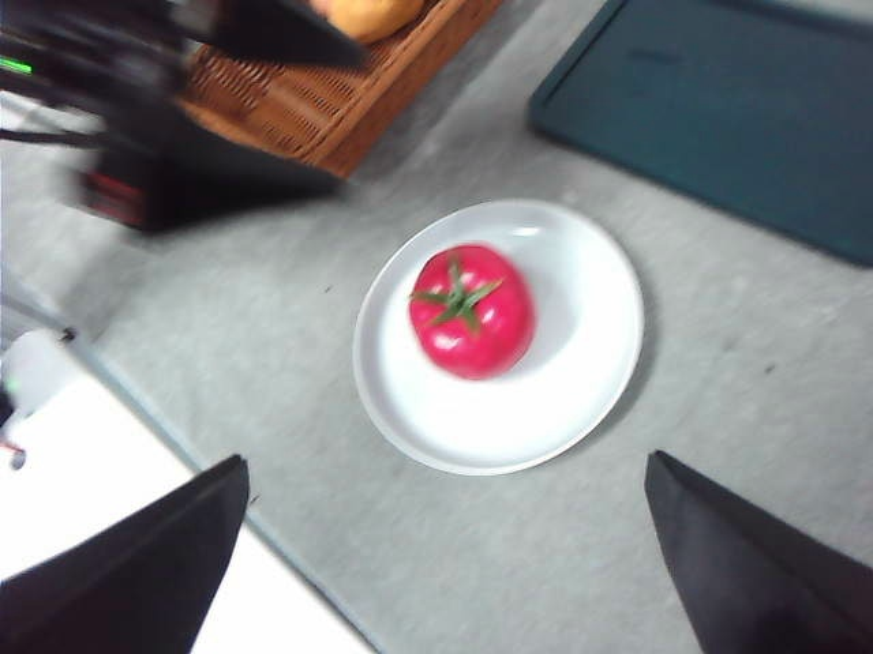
1. Set the gripper width for the plate @ (573, 369): how wide is it?
~18.9 cm
2. need distance the tomato @ (471, 311) to the plate @ (573, 369)
~8.0 cm
